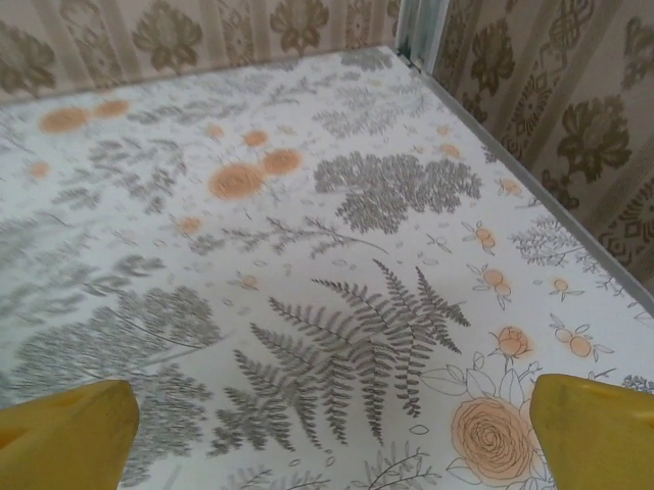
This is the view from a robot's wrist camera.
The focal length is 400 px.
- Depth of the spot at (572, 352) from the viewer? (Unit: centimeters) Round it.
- Roughly 23 cm.
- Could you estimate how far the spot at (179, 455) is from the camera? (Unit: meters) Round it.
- Roughly 0.19 m.
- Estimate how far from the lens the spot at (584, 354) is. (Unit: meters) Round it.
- Roughly 0.22 m.
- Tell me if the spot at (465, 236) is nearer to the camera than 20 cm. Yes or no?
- No.
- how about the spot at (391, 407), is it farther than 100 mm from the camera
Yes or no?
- Yes.
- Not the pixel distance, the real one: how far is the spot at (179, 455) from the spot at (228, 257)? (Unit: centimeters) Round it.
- Roughly 12 cm.
